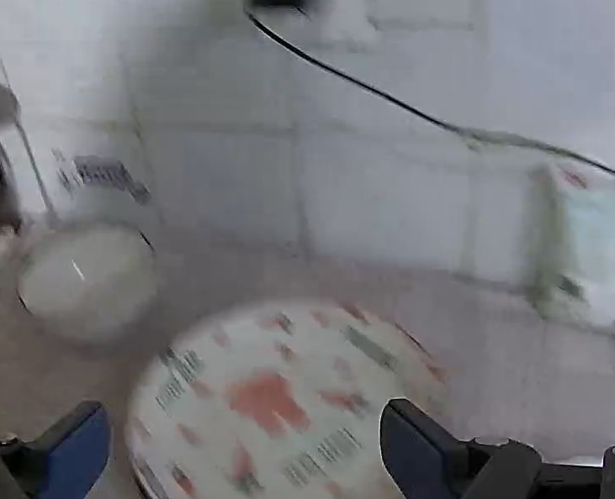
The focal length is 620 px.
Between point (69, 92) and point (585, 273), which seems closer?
point (585, 273)

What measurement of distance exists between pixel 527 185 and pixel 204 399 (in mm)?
288

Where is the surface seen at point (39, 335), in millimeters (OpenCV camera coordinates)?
(-222, 72, 482)

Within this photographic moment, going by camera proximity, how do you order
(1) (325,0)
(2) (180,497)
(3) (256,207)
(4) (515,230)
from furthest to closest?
(3) (256,207) > (4) (515,230) > (1) (325,0) > (2) (180,497)

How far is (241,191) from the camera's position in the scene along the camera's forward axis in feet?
1.811

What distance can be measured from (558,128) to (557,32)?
0.072m

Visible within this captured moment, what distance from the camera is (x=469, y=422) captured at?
39.2cm

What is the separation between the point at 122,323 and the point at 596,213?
1.223ft

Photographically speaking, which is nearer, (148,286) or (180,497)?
(180,497)

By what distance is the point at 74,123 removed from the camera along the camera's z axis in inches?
22.27

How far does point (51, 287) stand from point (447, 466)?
450 mm

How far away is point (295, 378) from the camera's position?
429 millimetres

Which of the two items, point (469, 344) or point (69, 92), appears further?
point (69, 92)

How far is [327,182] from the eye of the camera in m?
0.520

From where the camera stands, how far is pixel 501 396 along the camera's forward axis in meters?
0.411

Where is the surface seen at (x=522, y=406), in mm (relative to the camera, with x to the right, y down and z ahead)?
(149, 106, 402)

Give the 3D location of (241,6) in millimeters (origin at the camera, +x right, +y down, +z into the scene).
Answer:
(-48, -187, 451)

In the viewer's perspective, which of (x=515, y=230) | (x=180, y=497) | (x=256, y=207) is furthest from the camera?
(x=256, y=207)

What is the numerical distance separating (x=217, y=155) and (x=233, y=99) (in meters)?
0.058

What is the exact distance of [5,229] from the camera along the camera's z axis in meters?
0.625

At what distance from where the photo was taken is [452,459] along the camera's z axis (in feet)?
0.345

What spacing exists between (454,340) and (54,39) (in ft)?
1.426

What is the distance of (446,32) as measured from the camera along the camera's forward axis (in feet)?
1.363
